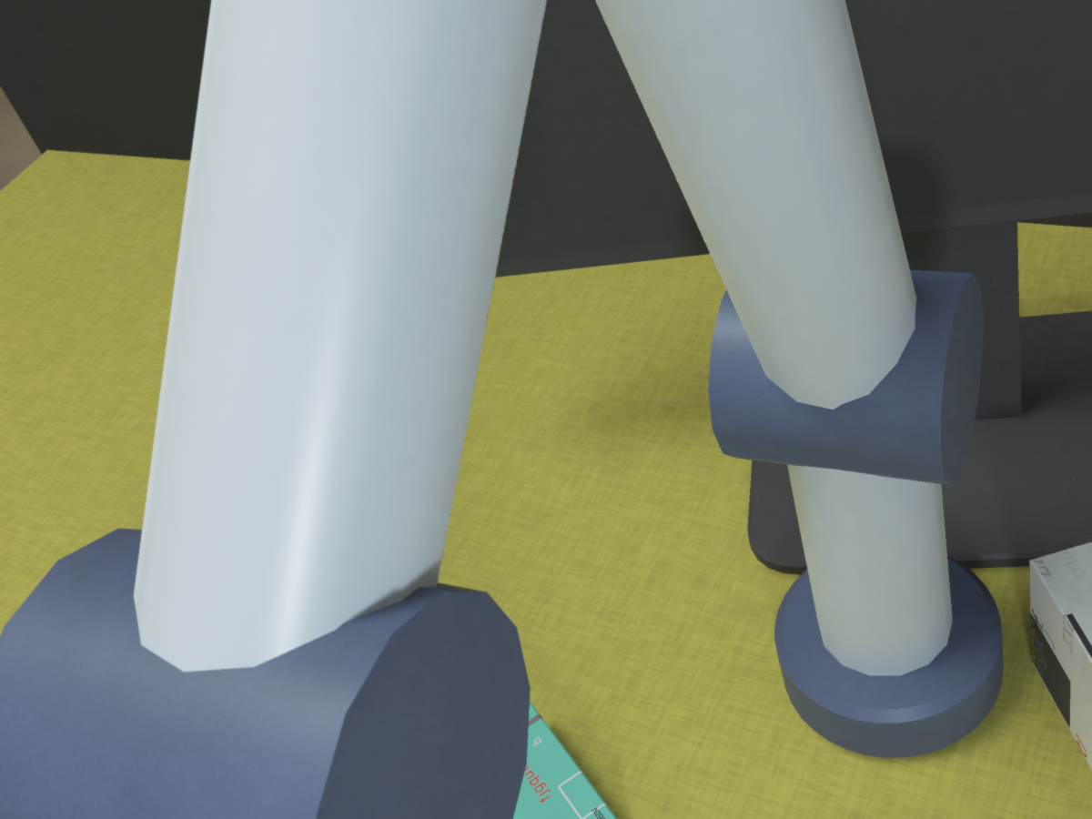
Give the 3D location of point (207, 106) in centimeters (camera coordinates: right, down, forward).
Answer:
(-5.7, -5.1, 21.9)

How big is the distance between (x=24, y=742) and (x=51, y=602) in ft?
0.087

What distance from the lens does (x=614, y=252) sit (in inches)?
24.48

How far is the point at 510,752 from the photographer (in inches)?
10.52

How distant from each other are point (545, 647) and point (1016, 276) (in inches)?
11.33

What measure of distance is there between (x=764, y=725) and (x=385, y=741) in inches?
15.57

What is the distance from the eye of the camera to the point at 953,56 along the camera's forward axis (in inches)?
20.62

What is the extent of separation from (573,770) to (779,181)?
31.7cm

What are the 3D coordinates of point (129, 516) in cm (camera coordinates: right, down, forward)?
(-25.8, 6.6, 81.0)

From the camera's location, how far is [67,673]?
23.9 cm

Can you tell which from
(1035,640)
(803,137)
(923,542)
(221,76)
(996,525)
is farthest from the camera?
(996,525)

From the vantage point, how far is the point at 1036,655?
56.6 centimetres

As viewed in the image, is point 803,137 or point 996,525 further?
point 996,525

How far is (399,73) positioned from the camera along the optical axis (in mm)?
204

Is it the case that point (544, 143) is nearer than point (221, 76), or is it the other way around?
point (221, 76)

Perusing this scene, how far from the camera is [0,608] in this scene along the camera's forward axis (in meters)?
0.779

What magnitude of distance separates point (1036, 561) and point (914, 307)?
15.9 cm

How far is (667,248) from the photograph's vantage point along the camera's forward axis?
61.5cm

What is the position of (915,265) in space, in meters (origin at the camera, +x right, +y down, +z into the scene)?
(0.173, -0.068, 0.611)

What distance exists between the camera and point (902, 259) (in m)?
0.405

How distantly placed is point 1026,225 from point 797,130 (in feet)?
1.698

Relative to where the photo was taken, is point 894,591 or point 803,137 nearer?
point 803,137

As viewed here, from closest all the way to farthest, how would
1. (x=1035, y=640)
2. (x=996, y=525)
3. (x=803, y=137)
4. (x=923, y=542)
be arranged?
(x=803, y=137), (x=923, y=542), (x=1035, y=640), (x=996, y=525)
